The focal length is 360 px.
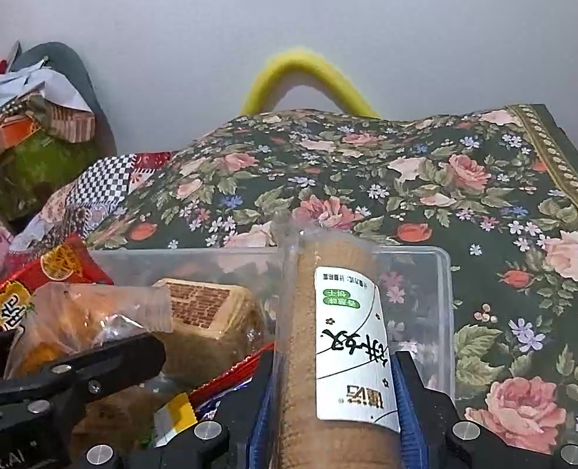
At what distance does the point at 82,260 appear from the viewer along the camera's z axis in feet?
0.690

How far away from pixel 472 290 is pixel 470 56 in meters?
1.177

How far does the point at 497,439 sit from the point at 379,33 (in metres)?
1.286

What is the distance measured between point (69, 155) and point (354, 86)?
1.168 metres

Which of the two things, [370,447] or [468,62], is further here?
[468,62]

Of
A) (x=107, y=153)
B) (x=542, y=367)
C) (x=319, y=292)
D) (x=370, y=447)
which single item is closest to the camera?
(x=370, y=447)

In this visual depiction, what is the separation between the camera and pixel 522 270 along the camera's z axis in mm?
222

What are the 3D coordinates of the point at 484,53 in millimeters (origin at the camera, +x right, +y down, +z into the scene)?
(652, -662, 1031)

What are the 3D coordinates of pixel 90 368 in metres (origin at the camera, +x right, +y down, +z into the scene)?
(-0.072, 0.045, 0.109)

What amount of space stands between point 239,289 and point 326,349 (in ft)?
0.327

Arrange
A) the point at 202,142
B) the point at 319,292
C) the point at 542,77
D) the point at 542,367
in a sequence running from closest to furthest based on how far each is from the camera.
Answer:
the point at 319,292 < the point at 542,367 < the point at 202,142 < the point at 542,77

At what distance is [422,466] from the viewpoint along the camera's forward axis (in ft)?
0.205

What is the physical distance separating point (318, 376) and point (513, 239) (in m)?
0.230

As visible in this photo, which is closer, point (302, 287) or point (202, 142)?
point (302, 287)

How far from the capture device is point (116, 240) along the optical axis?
35.4cm

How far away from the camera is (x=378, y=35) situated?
3.579ft

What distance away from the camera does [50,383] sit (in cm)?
8.8

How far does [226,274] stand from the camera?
206 mm

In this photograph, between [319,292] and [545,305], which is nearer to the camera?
[319,292]

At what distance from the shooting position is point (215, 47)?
1217mm

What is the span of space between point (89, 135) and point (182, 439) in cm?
157.1

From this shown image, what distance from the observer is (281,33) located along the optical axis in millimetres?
1151

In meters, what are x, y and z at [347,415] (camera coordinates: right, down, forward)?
(0.014, 0.046, 0.083)
